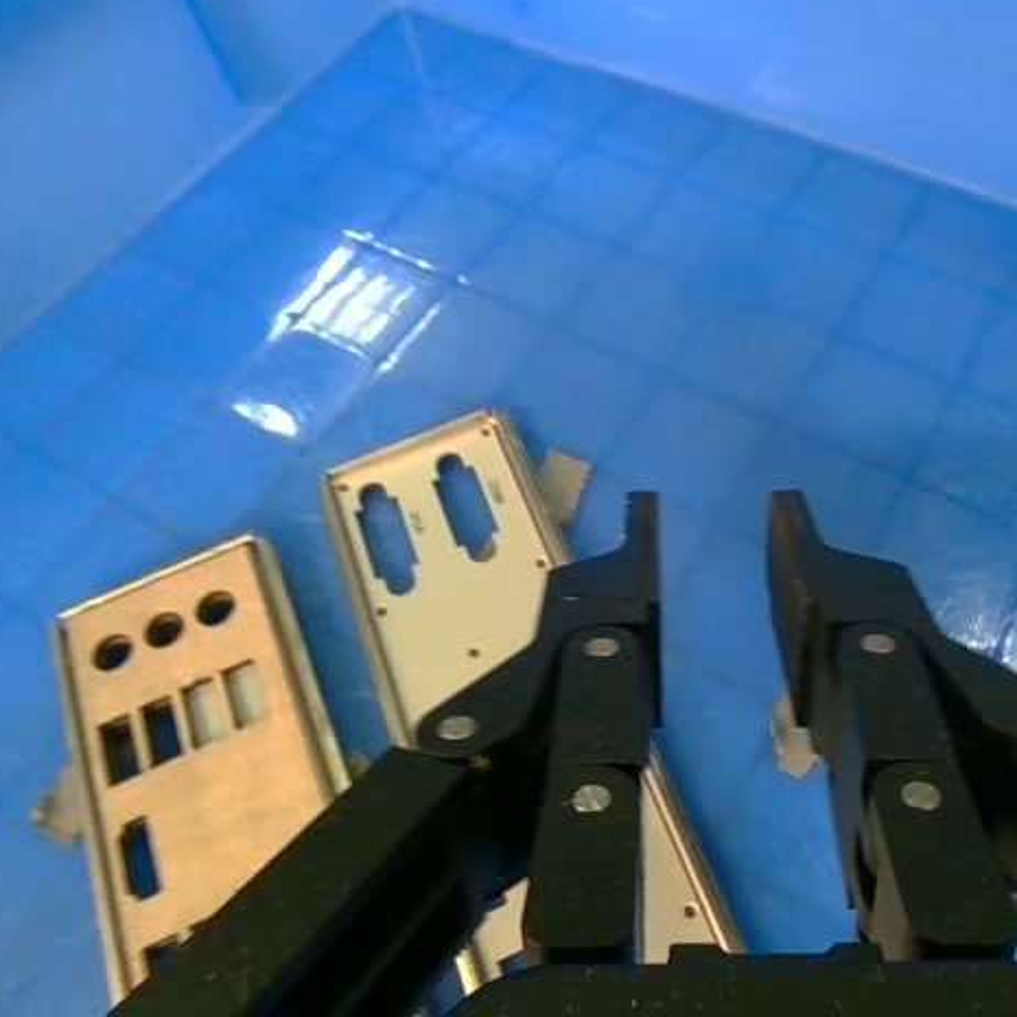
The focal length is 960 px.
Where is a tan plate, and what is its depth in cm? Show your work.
Position in the image: (202, 731)
Edges: (84, 784), (335, 741)
Span in the image = sqrt((335 - 84)^2 + (784 - 741)^2) = 255 px
True span ≈ 4.8 cm
Distance = focal length * true span / span in the image = 960 * 4.8 / 255 = 18.1 cm
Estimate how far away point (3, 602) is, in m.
0.211
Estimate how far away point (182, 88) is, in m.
0.268
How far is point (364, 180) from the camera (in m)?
0.278
